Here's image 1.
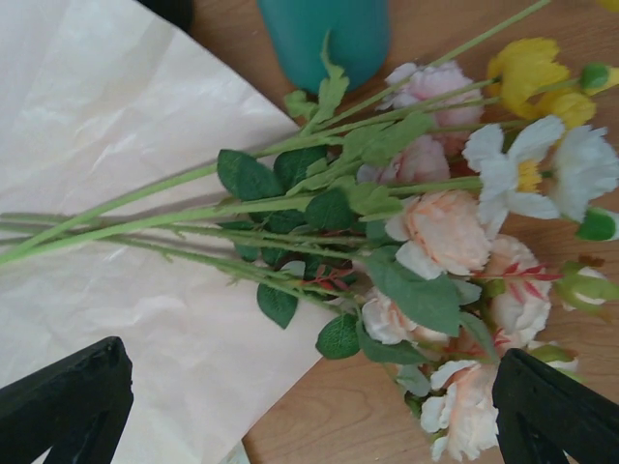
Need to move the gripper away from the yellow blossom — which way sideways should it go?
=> left
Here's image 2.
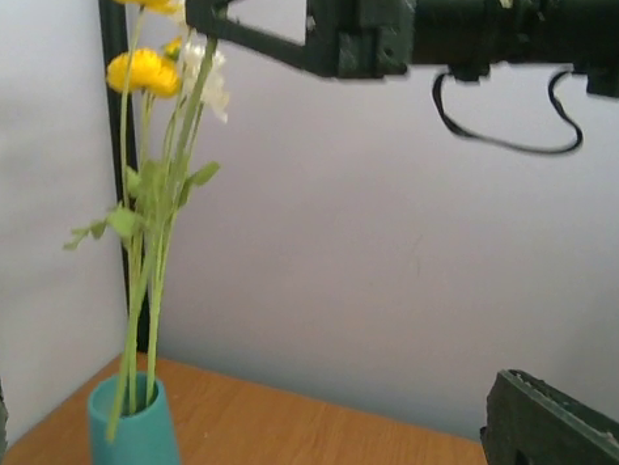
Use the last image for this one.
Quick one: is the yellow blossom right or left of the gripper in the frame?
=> left
